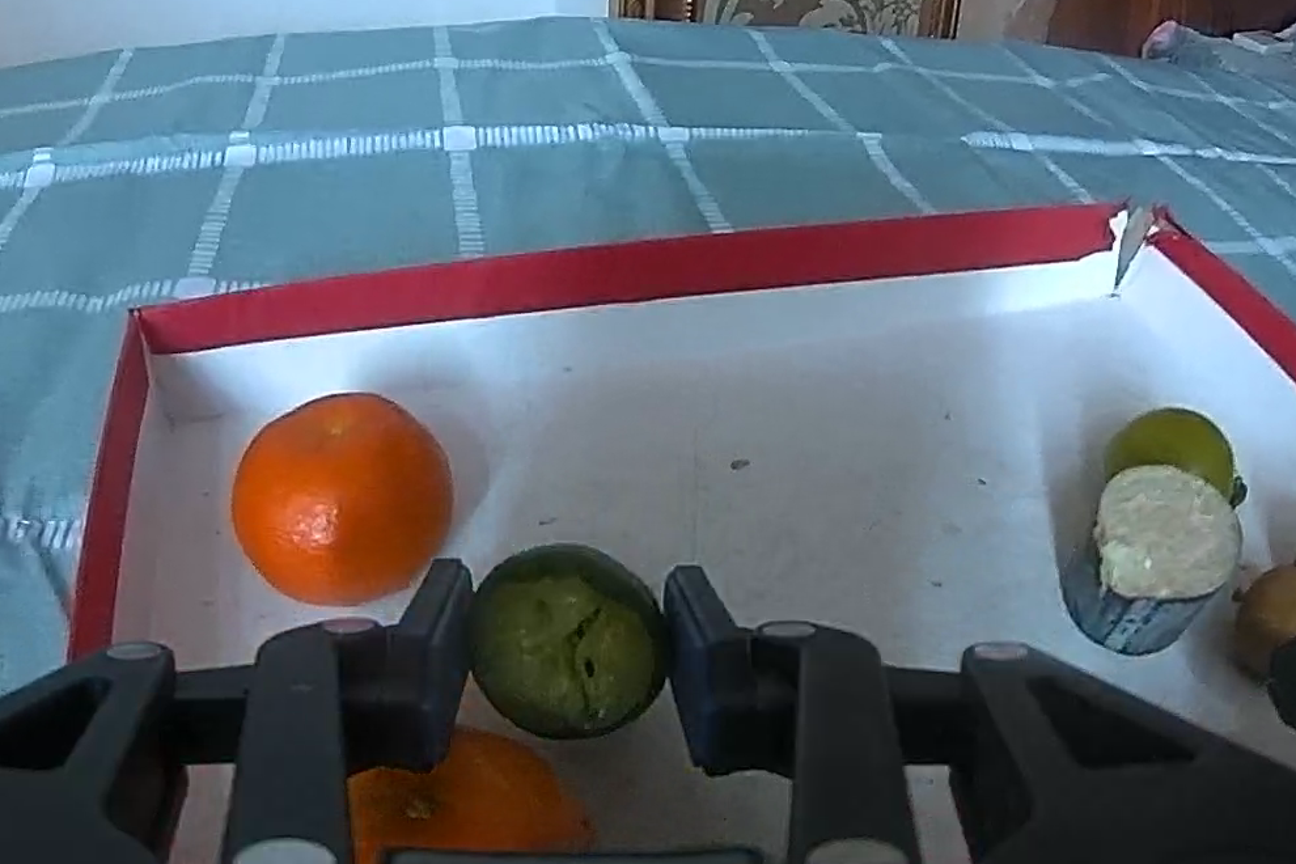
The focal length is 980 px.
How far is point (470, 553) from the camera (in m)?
0.204
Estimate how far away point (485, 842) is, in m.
0.116
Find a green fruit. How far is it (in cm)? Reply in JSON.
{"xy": [566, 632], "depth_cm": 13.1}
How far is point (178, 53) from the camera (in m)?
0.491
